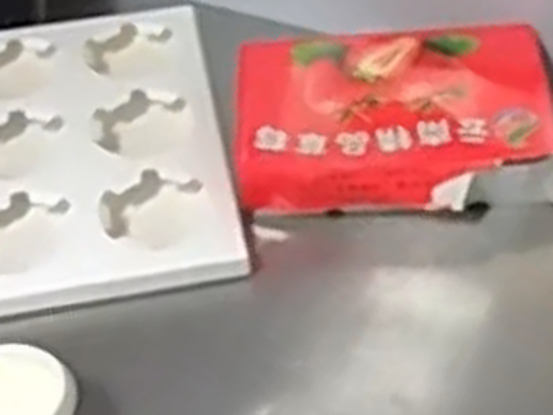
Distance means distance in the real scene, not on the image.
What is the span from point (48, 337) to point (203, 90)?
20.3 cm

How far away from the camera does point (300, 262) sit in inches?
30.28

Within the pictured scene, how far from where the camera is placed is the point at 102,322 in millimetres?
742

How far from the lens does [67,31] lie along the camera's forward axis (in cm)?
88.9

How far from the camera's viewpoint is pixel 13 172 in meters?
0.818

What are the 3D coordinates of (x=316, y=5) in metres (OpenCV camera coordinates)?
(0.031, -0.154, 0.960)

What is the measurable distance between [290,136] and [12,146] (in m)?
0.191

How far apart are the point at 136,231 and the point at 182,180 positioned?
4.2 centimetres

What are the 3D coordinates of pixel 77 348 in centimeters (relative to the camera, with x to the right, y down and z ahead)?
(-11.4, 8.1, 73.5)

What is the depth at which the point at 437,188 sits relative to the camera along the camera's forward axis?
0.739m

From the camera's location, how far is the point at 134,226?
777 mm

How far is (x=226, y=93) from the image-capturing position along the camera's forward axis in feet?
2.700

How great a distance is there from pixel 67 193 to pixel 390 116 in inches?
7.95

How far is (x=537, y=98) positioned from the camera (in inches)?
30.76

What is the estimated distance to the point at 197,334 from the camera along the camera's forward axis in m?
0.749

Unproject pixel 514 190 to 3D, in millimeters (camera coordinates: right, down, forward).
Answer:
(142, -11, 758)

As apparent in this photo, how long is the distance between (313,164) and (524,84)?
0.480 feet

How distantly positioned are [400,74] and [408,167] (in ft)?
0.243
